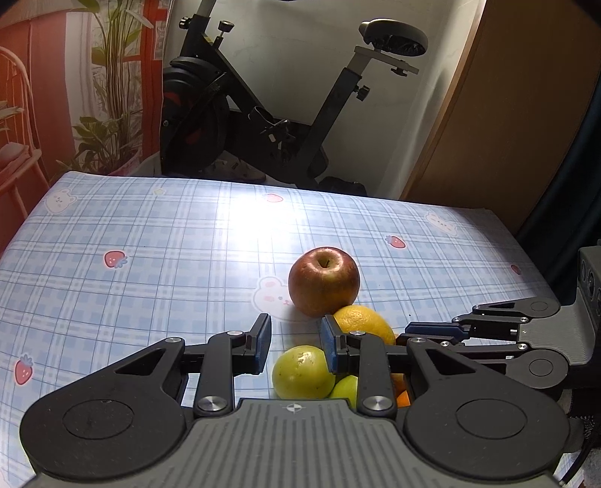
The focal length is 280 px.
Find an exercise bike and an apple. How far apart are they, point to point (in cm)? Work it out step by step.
Exercise bike: pixel (199, 126), depth ≈ 95.6 cm
Apple: pixel (324, 277), depth ≈ 22.8 cm
Offset across the image ≈ 64.3 cm
Depth offset = 95.6 - 22.8 = 72.8 cm
Total distance = √(offset across the image² + depth offset²) = √(64.3² + 72.8²) = 97.1 cm
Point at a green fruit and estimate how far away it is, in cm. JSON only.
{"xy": [301, 375], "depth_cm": 18.2}
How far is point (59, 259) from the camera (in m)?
0.235
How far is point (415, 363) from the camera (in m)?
0.081
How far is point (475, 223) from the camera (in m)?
0.477
